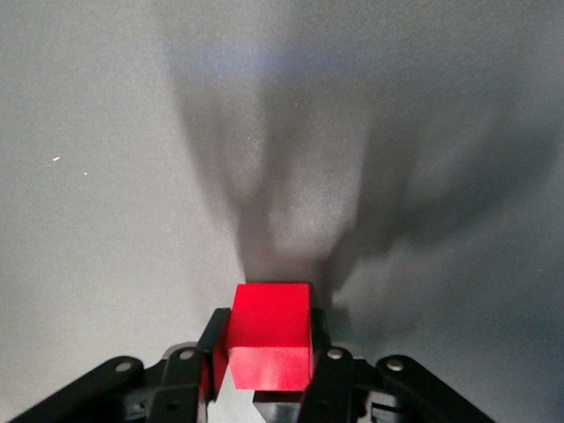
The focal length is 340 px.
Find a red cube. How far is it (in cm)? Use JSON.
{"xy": [269, 333], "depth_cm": 14.1}
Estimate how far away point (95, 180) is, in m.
0.149
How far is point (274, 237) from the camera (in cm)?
15.4
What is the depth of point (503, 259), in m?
0.146
